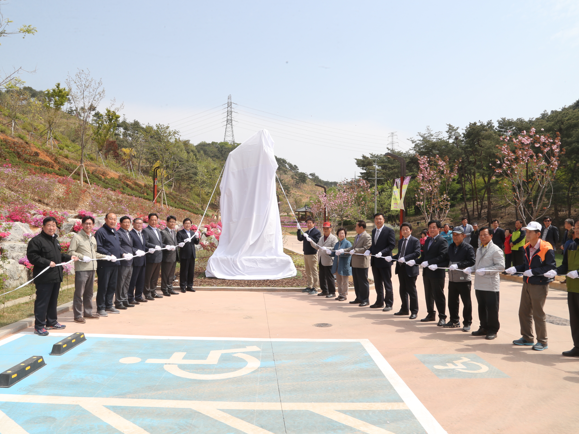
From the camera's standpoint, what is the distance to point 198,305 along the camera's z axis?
850 cm

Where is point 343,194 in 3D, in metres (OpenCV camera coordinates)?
(5.36, -2.31, 40.00)

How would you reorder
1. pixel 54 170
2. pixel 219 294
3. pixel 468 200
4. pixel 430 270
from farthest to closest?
pixel 468 200, pixel 54 170, pixel 219 294, pixel 430 270

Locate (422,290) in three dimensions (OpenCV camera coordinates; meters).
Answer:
(3.66, 2.02, 11.03)

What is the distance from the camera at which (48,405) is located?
12.2 ft

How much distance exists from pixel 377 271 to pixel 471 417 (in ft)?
16.2

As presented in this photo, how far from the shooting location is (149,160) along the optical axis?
4654cm

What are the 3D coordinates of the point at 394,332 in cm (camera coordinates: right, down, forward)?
(171, 190, 654)

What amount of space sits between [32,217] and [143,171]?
138ft

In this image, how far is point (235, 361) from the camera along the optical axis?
505 cm

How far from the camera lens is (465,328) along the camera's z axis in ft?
22.0

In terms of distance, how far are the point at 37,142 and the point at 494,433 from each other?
38639 millimetres

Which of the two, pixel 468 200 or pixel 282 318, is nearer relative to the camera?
pixel 282 318

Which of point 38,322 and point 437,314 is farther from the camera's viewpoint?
point 437,314

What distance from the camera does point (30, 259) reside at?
230 inches

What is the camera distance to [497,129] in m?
37.3

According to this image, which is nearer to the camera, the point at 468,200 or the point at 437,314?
the point at 437,314

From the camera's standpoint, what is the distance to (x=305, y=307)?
28.0 ft

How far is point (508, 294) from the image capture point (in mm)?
10248

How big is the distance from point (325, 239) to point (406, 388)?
5.78 meters

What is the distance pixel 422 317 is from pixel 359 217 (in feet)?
122

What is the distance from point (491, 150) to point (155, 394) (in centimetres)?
3425

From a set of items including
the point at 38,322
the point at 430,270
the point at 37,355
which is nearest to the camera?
the point at 37,355
